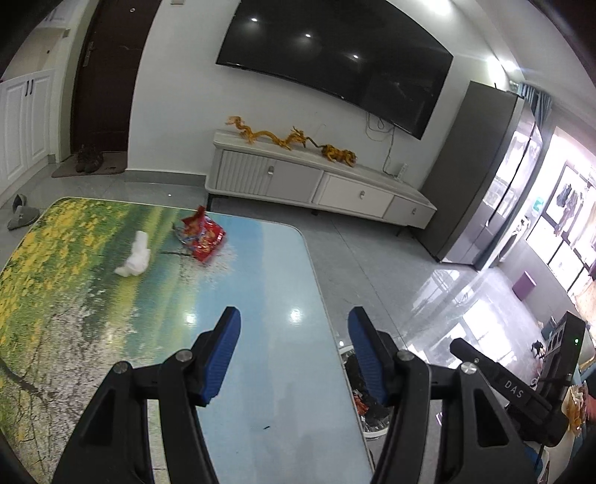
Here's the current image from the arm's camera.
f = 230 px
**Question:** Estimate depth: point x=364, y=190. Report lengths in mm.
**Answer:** About 1433 mm

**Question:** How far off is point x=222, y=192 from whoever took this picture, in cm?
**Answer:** About 118.4 cm

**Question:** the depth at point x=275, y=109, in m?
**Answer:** About 1.207 m

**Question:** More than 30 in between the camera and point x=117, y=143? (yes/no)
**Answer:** Yes

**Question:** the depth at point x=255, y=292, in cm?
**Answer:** About 32.0 cm

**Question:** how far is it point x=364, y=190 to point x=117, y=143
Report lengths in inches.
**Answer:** About 84.3 in

